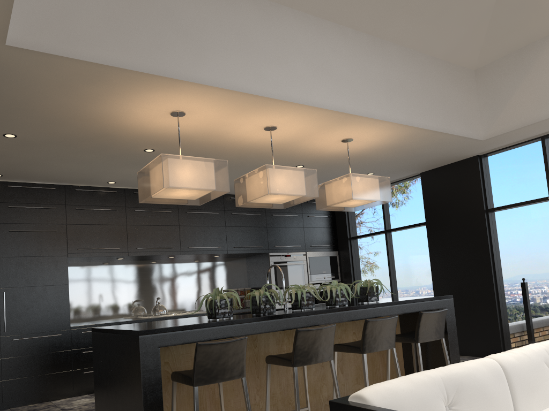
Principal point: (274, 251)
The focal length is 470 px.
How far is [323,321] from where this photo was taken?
3.68 m

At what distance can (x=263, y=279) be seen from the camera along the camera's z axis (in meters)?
7.36

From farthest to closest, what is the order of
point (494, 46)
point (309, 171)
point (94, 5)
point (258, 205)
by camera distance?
point (494, 46) > point (258, 205) > point (309, 171) > point (94, 5)

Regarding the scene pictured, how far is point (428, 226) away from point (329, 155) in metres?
2.01

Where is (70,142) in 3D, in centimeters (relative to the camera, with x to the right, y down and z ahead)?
(-184, -98, 428)

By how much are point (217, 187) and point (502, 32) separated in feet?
11.2

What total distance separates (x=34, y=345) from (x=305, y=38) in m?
4.30

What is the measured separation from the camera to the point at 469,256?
19.7 feet

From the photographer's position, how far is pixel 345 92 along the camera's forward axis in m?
4.14

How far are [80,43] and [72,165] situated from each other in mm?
2299

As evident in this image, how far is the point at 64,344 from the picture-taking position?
547 cm

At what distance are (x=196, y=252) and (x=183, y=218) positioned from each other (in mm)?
505

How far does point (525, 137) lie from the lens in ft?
17.5

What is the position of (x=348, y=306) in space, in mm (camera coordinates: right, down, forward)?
(599, 457, 3843)

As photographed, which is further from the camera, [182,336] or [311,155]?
[311,155]

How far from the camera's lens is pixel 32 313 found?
5.32 m

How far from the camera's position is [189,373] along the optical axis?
3.17m

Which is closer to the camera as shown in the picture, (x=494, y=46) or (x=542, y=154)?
(x=494, y=46)

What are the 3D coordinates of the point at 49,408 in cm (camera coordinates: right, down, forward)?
(-235, 165, 494)

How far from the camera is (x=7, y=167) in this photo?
4872 millimetres

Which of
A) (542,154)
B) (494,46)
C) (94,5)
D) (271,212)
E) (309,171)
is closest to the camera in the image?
(94,5)

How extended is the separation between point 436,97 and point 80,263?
4828 millimetres

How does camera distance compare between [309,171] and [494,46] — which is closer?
[309,171]
